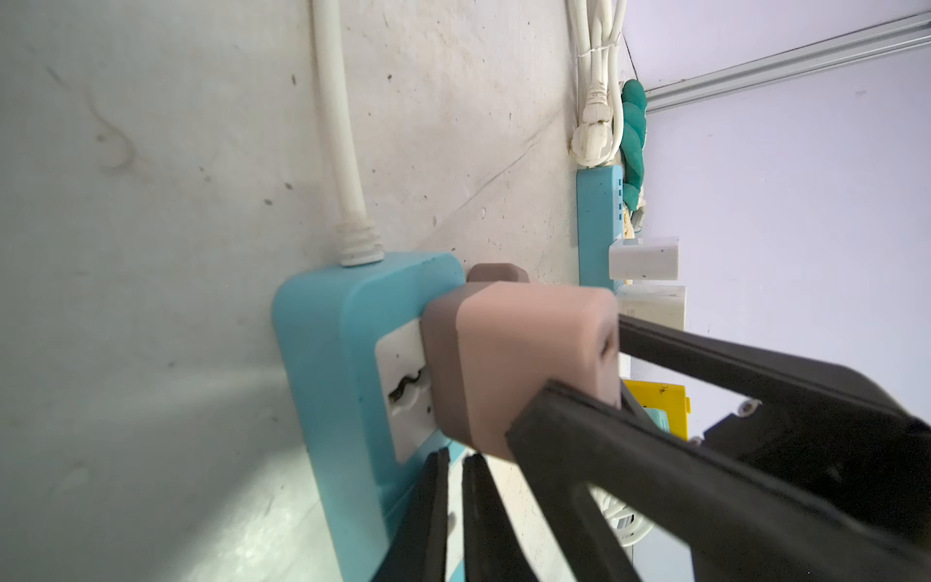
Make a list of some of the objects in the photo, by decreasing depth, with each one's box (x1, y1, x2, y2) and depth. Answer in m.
1. blue power strip: [576, 165, 624, 292], 0.300 m
2. white power adapter: [608, 237, 679, 281], 0.273 m
3. white power cable: [568, 0, 626, 167], 0.264 m
4. blue power strip: [273, 253, 465, 582], 0.075 m

